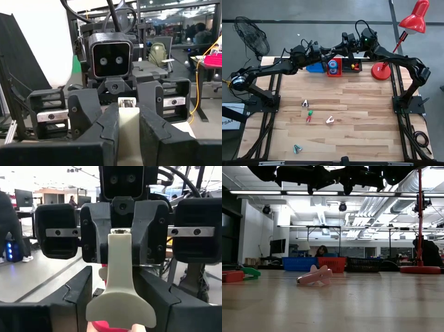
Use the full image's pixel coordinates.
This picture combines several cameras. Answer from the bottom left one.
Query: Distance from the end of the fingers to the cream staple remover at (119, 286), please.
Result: It's 1.3 inches.
